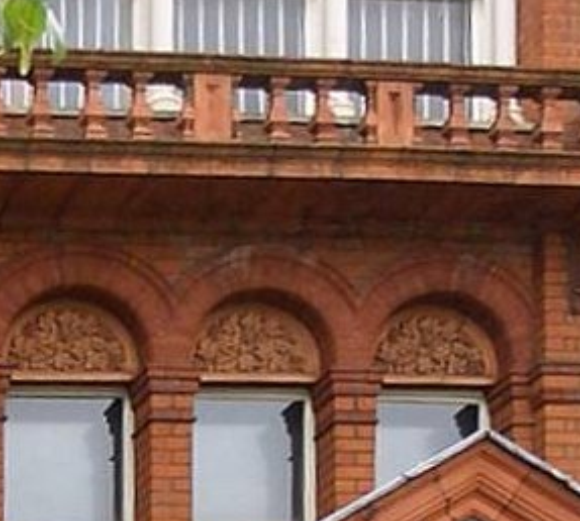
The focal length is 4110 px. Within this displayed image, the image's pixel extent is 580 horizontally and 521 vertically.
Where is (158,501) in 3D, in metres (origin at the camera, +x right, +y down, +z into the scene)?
(-0.82, 1.50, 25.58)

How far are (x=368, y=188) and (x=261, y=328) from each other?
52.5 inches

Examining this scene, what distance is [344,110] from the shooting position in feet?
85.2

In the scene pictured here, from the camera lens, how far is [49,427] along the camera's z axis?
25971 millimetres

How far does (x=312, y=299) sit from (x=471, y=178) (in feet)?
4.73

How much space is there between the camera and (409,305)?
86.8ft

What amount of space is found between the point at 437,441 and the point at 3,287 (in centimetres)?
310

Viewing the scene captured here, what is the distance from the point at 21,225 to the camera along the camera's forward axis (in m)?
25.6

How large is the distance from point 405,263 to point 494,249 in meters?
0.58

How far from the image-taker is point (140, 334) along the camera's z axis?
25.9 metres

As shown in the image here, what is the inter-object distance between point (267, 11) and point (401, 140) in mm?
1783

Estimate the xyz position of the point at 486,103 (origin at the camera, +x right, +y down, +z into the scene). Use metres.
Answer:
(1.25, -0.99, 26.17)

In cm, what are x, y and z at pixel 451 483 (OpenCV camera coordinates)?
(88, 122, 2250)

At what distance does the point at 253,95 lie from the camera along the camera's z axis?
25973mm

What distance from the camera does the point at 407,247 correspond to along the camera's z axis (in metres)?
26.3

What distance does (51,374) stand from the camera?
25.9m

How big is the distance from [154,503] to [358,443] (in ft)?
4.61

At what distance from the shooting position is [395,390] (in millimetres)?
26532
